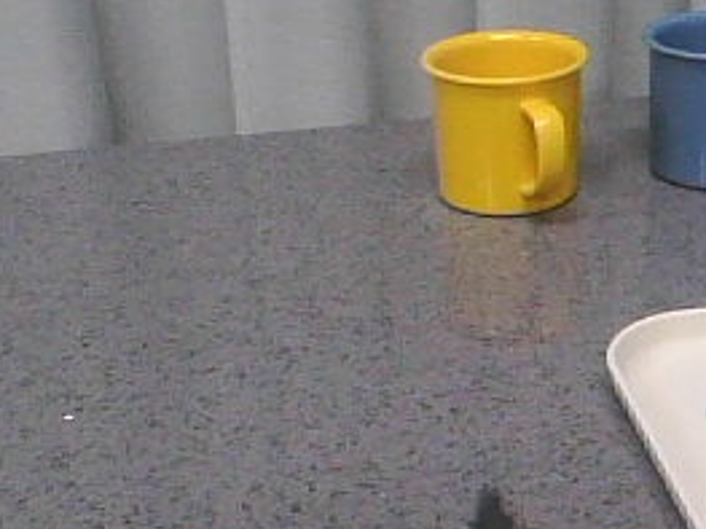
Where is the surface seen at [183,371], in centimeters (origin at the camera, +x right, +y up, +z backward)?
(-6.4, -4.1, -50.5)

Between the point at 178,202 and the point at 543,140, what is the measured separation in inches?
7.56

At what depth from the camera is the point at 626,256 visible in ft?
1.85

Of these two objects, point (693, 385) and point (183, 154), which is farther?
point (183, 154)

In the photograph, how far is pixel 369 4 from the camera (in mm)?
728

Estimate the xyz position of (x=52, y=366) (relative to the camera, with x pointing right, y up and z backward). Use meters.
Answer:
(-0.115, -0.040, -0.519)

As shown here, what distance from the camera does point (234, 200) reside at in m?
0.66

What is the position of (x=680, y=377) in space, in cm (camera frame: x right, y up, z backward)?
(11.8, -4.0, -46.5)

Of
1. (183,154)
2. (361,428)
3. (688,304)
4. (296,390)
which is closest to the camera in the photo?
(361,428)

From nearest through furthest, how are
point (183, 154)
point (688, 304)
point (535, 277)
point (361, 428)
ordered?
1. point (361, 428)
2. point (688, 304)
3. point (535, 277)
4. point (183, 154)

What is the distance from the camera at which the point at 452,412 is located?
1.512 feet

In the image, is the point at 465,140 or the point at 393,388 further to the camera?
the point at 465,140

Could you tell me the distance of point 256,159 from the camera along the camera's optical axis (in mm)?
712

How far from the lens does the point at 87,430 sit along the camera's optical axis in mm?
472

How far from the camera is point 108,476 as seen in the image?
0.44 metres

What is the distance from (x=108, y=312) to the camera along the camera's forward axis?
1.829ft

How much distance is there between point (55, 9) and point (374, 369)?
1.044ft

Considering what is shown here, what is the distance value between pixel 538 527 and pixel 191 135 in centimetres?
42.2

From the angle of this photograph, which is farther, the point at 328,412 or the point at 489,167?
the point at 489,167

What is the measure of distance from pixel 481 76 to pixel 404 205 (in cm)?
7.2

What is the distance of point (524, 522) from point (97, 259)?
0.933 ft

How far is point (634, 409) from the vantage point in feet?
1.41

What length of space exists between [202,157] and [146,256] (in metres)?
0.13
